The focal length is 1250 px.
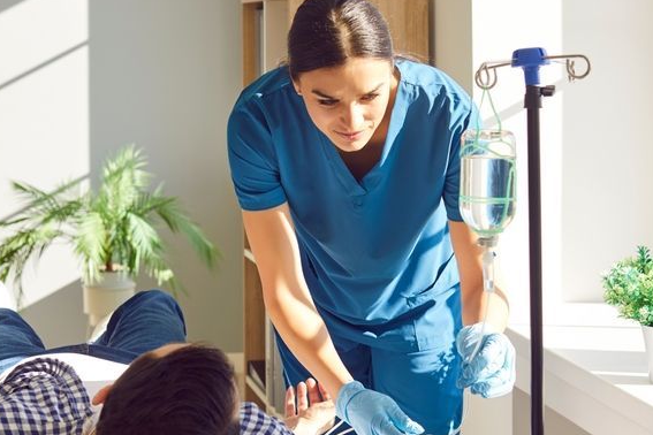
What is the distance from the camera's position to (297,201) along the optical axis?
2.15 m

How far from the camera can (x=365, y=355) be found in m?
2.24

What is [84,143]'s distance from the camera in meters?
5.26

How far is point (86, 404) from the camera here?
6.60ft

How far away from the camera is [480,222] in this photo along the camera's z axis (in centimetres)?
165

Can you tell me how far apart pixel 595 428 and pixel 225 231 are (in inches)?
135

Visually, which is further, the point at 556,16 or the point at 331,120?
the point at 556,16

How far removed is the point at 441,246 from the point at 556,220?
491 millimetres

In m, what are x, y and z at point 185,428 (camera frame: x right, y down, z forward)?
(-0.17, 0.26, 1.51)

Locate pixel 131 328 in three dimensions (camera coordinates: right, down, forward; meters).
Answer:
(-0.44, 0.25, 2.82)

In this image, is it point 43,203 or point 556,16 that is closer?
point 556,16

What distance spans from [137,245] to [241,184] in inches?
106

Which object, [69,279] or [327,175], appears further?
[69,279]

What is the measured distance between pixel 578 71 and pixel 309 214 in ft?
2.52

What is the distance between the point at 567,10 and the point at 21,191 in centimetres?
320

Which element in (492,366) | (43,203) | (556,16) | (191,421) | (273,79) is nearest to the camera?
(191,421)

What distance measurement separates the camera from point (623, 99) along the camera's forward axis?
2.61 meters

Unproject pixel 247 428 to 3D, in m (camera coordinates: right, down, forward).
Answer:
(-0.11, 0.29, 1.68)

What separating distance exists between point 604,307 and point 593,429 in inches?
21.6

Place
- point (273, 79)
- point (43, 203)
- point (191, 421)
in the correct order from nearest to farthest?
point (191, 421), point (273, 79), point (43, 203)

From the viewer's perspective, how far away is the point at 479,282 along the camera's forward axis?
2073mm

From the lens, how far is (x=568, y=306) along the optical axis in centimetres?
259

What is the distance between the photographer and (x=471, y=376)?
180 centimetres
